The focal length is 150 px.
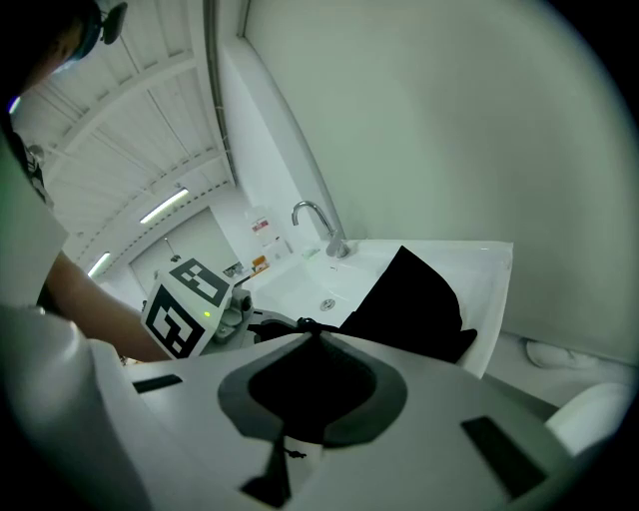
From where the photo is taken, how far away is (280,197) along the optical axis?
3.516ft

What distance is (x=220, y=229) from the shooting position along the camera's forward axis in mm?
3813

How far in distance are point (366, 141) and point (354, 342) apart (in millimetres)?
601

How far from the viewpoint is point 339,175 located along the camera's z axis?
0.662m

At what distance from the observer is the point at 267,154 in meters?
0.842

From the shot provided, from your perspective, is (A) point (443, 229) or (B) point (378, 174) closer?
(A) point (443, 229)

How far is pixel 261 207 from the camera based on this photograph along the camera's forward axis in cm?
165.7

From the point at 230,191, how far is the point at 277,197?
12.166 ft

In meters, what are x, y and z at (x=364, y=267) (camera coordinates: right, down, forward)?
(0.143, 0.038, 0.454)

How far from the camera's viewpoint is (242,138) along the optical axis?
1162mm

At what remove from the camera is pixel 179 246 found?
344.8 cm

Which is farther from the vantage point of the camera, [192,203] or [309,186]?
[192,203]

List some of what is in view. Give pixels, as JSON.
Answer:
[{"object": "bag", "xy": [409, 298]}]

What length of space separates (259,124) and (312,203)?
681 mm

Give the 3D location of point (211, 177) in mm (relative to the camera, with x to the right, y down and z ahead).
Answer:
(-2665, -1948, 3032)

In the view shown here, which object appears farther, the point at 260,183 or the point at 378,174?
the point at 260,183

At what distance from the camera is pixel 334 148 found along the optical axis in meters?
0.586

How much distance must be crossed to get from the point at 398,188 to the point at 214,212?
15.448ft
